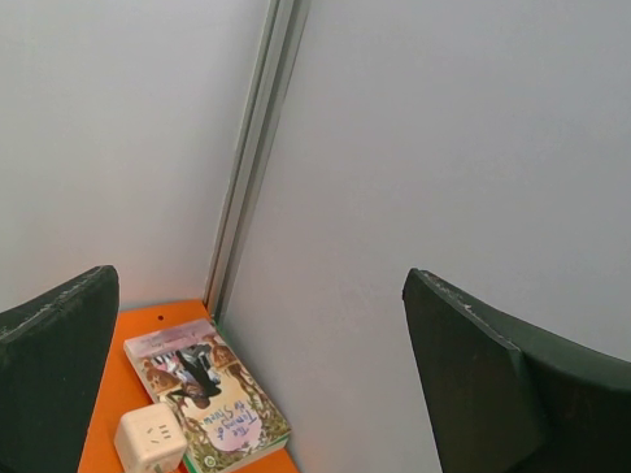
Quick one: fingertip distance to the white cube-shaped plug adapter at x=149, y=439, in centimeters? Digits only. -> 44.3
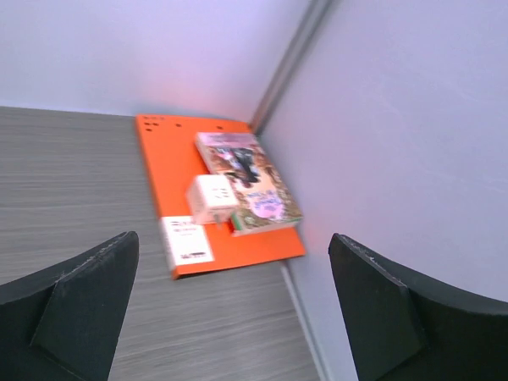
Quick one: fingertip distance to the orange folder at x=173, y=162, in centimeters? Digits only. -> 43.5
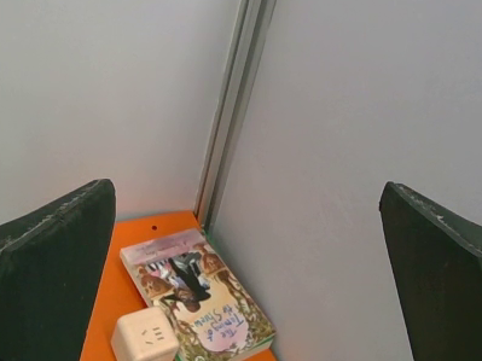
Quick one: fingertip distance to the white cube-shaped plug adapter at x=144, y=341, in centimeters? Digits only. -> 44.3
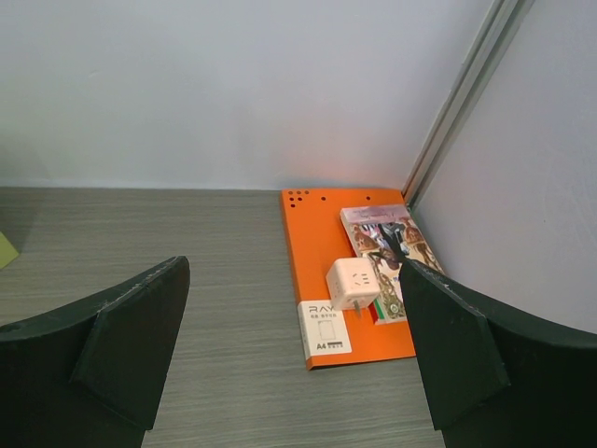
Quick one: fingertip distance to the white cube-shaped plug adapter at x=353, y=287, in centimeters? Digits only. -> 36.1
